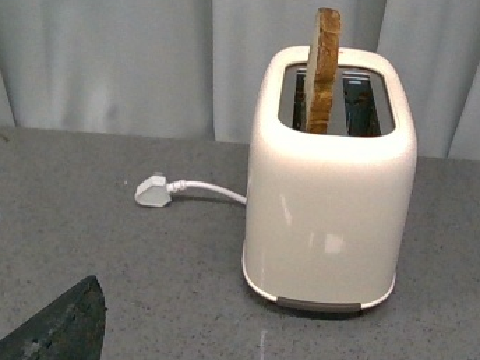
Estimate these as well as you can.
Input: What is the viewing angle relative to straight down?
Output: 58 deg
